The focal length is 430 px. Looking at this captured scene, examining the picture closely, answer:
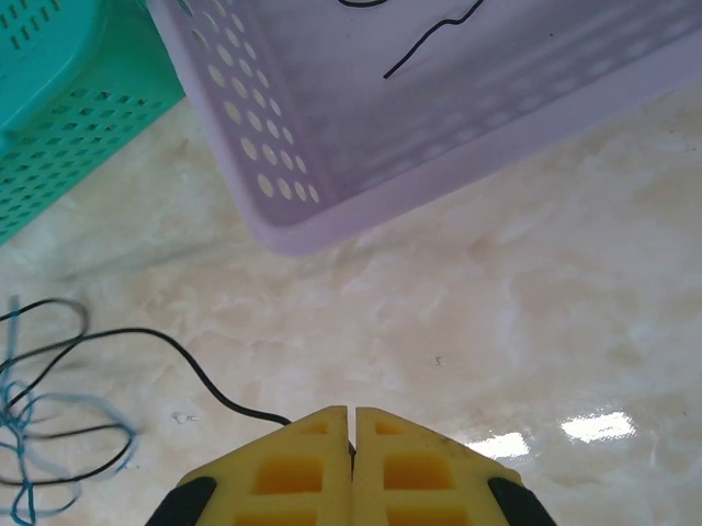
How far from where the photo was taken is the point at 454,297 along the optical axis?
0.678ft

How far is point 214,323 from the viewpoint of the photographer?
240 mm

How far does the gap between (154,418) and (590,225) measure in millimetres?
257

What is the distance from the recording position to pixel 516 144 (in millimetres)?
119

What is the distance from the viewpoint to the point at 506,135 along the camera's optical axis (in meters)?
0.12

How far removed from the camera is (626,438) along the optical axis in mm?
192

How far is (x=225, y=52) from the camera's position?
168 millimetres

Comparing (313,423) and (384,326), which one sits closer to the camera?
(313,423)

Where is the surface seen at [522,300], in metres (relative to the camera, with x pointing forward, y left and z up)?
(0.199, -0.079, -0.015)

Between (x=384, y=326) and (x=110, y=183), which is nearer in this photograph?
(x=384, y=326)

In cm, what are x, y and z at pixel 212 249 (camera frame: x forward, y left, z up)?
(23.7, 7.6, 1.0)

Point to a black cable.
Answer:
[165, 338]

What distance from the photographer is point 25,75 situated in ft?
0.43

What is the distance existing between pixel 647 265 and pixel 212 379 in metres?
0.23

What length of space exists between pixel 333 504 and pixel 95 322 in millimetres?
254

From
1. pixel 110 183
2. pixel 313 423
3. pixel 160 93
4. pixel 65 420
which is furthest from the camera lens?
pixel 65 420

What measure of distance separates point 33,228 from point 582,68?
1.037ft

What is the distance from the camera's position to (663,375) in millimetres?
187
